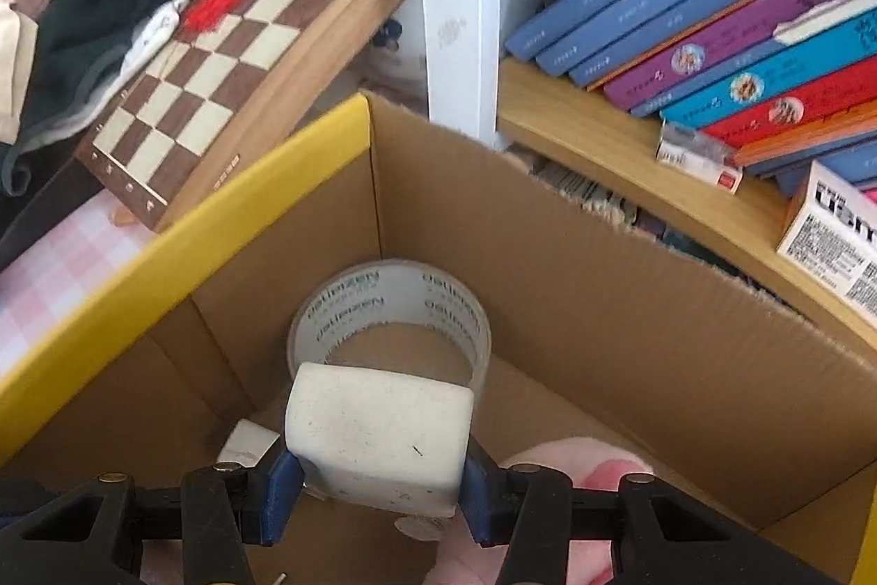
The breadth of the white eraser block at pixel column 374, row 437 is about 1.8 inches.
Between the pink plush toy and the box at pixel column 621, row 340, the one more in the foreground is the pink plush toy.
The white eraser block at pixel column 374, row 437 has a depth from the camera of 4.8 inches.
